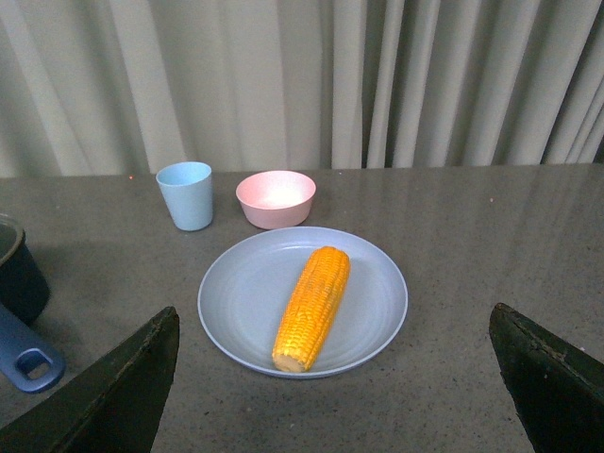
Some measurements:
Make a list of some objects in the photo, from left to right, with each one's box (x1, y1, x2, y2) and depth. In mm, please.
1. black pan with blue handle: [0, 214, 65, 394], 262 mm
2. light blue cup: [156, 161, 212, 231], 497 mm
3. light blue plate: [198, 226, 408, 379], 423 mm
4. pink bowl: [236, 171, 316, 229], 598 mm
5. yellow corn cob: [272, 246, 350, 373], 343 mm

